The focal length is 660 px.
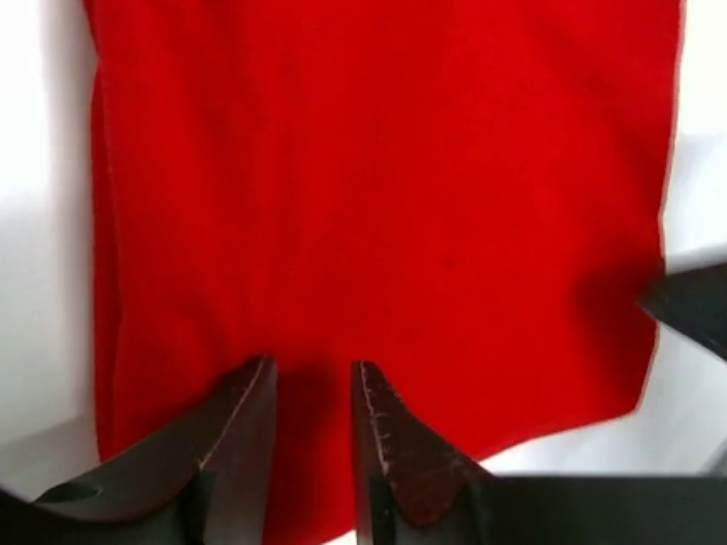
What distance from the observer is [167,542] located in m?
0.06

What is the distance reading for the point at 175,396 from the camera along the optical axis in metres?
0.13

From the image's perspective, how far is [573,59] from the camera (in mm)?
217

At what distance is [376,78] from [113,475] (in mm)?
114

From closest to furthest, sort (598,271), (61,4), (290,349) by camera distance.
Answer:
(61,4) < (290,349) < (598,271)

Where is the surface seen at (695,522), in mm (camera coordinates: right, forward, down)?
(17, 33, 12)

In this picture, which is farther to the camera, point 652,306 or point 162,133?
point 652,306

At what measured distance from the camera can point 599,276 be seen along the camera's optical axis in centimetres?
24.8

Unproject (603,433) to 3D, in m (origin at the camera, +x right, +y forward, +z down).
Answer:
(0.110, 0.305, 0.074)

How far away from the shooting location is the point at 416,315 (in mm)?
183

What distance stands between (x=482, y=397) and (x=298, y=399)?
75 millimetres

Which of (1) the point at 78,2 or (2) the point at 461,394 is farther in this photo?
(2) the point at 461,394

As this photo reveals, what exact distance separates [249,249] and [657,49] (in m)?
0.19

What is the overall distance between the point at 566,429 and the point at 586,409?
0.038 ft

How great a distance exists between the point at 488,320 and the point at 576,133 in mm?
71

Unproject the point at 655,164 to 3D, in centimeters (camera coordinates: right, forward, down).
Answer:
(11.3, 26.4, -4.2)

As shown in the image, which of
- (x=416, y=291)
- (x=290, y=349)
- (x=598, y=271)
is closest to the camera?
(x=290, y=349)

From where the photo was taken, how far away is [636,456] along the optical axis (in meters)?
0.35

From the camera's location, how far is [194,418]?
0.341 ft

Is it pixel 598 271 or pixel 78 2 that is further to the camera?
pixel 598 271

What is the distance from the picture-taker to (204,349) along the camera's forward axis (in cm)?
13.7

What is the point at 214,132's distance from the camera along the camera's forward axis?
0.13m
